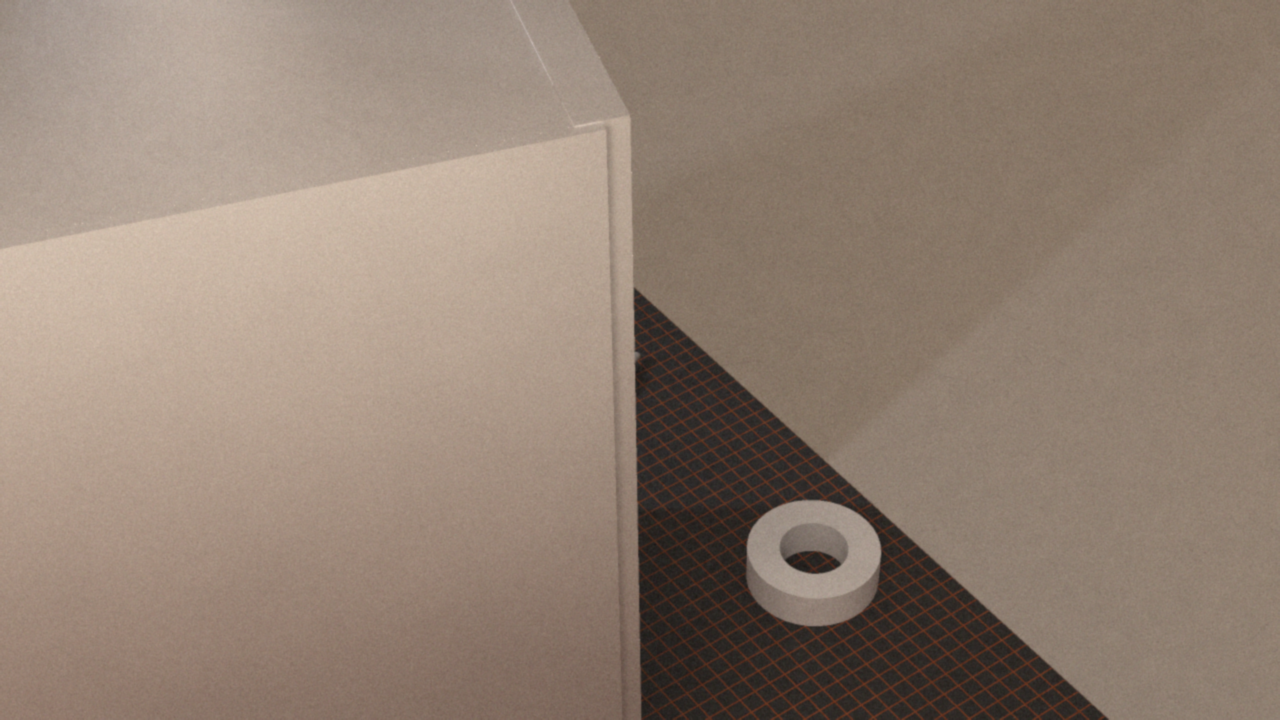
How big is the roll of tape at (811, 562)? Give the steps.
Physical span ≈ 6.1 cm
Edges: (747, 560), (879, 565)
Apparent span = √((879 − 747)² + (565 − 560)²) = 132 px
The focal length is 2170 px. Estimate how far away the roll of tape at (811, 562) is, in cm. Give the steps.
Distance from the camera = focal length × physical span ÷ apparent span = 2170 × 6.1 ÷ 132 = 100.3 cm
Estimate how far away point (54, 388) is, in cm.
57.8
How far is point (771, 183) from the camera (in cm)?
278.8
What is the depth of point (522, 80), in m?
0.597
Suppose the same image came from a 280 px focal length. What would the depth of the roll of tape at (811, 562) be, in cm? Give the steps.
Distance from the camera = focal length × physical span ÷ apparent span = 280 × 6.1 ÷ 132 = 12.9 cm
